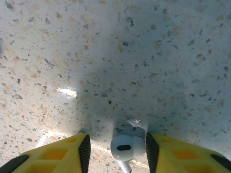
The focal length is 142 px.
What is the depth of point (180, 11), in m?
0.064
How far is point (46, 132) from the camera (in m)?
0.102
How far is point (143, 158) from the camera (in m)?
0.099
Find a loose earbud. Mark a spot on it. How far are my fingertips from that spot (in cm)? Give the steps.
Where the fingertips would meet: at (118, 140), depth ≈ 9.3 cm
Loose earbud: at (127, 145), depth ≈ 8.5 cm
Ahead = object depth - fingertip depth = 8.5 - 9.3 = -0.8 cm
Right of the fingertips ≈ 0.5 cm
Down from the fingertips ≈ 0.0 cm
Straight-line distance = sqrt(ahead^2 + right^2 + down^2) = sqrt((-0.8)^2 + 0.5^2 + 0.0^2) = 0.9 cm
